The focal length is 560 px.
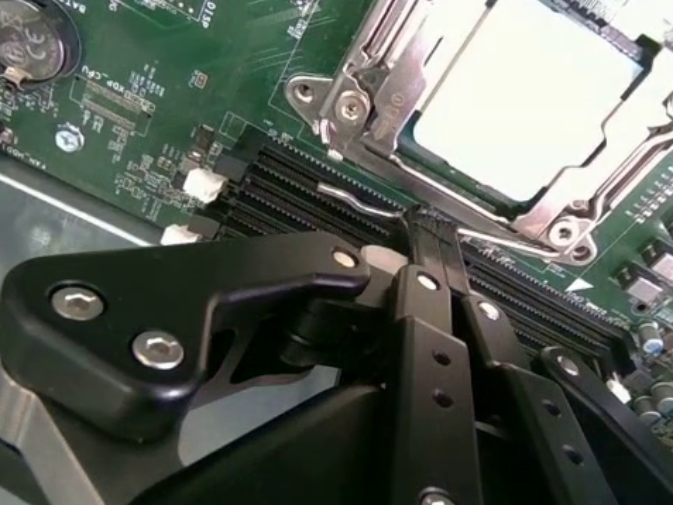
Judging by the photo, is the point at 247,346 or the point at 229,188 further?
the point at 229,188

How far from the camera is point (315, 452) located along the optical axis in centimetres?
7.4

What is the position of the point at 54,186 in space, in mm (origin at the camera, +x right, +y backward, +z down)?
(-84, -174, -20)

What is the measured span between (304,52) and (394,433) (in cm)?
10.3

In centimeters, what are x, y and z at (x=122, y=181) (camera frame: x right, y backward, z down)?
(-6.4, -17.3, -2.1)

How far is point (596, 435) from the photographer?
0.100 metres

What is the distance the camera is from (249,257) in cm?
10.3

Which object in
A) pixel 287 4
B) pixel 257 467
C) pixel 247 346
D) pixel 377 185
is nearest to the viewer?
pixel 257 467

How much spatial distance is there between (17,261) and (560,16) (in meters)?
0.148

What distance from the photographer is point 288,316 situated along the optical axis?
0.110 metres

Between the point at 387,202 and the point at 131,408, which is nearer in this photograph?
the point at 131,408

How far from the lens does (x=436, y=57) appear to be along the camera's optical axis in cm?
13.2

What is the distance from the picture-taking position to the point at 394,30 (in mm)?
132

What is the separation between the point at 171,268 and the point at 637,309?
0.151 meters

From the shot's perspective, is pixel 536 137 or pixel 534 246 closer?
pixel 536 137

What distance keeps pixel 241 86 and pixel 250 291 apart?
76mm

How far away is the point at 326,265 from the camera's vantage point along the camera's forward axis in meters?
0.111

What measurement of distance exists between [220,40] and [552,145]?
88 mm

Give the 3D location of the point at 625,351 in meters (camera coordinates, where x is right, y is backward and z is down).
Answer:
(0.093, -0.172, 0.032)

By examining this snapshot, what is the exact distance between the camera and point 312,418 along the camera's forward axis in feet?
0.261

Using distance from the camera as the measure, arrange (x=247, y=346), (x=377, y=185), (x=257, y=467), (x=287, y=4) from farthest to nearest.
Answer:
(x=377, y=185) > (x=287, y=4) > (x=247, y=346) > (x=257, y=467)

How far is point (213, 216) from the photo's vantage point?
0.155 m
